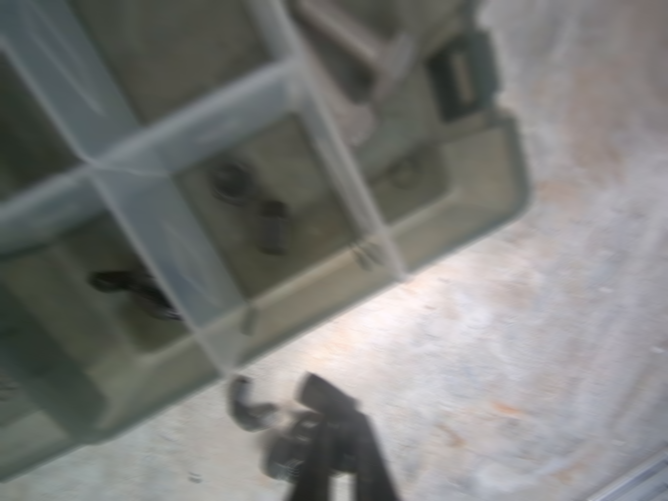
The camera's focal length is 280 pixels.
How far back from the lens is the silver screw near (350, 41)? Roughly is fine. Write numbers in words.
Twelve centimetres.
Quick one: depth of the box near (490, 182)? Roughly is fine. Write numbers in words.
Twelve centimetres.
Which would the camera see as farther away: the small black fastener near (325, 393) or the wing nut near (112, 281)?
The wing nut.
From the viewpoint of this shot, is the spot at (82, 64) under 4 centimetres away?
No.
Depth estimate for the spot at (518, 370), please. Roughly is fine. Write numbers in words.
Nineteen centimetres.
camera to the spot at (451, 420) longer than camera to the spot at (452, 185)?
Yes.
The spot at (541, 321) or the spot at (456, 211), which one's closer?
The spot at (456, 211).
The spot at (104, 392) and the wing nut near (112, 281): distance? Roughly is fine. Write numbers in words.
Five centimetres.
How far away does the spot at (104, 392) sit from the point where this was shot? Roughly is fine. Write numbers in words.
Twelve centimetres.
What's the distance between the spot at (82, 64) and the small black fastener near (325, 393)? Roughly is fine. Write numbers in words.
Thirteen centimetres.
